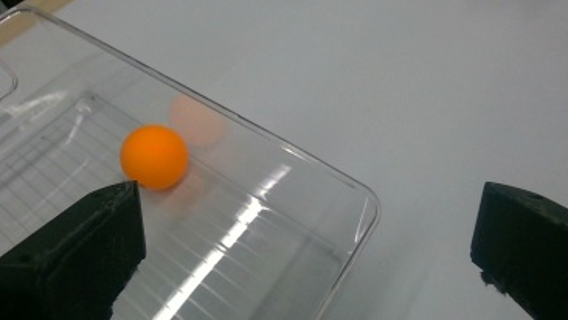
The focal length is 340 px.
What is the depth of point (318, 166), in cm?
14.2
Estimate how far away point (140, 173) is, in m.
0.21
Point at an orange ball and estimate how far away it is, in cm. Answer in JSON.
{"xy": [152, 151], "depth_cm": 20.5}
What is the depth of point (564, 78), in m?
0.26
